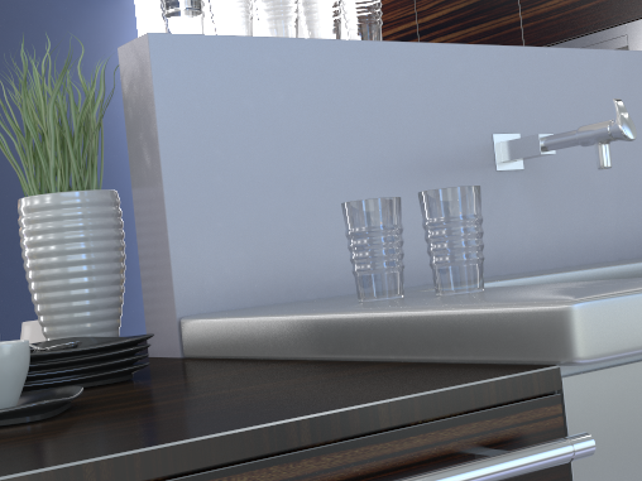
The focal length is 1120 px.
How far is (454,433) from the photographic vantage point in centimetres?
87

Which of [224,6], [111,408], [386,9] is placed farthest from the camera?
[386,9]

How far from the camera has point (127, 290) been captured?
8377mm

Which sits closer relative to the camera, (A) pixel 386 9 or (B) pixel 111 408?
(B) pixel 111 408

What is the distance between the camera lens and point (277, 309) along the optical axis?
138cm

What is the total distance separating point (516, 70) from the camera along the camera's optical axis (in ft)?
6.30

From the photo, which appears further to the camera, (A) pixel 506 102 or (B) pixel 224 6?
(A) pixel 506 102

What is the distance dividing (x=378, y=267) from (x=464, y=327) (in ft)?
0.87

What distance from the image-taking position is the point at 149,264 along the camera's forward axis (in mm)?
1583

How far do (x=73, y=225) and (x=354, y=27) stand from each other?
1.79 feet

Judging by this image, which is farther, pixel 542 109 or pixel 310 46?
pixel 542 109

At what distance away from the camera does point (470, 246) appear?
123 centimetres

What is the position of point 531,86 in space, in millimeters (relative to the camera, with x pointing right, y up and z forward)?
(366, 268, 1939)

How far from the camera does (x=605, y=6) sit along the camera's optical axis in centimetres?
511

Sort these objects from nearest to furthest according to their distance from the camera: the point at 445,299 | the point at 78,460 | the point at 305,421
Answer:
the point at 78,460 → the point at 305,421 → the point at 445,299

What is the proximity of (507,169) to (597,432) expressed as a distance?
97 cm

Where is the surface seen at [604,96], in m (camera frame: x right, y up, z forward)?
(0.52, 0.26, 2.04)

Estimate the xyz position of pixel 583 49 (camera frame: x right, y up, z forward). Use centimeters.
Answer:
(48, 35, 202)

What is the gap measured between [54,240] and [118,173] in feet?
22.7

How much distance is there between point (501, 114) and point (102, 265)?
2.37 feet

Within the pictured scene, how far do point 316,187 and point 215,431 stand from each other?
0.93 m

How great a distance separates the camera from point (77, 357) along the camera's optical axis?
1.19 m

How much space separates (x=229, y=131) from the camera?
1594 mm
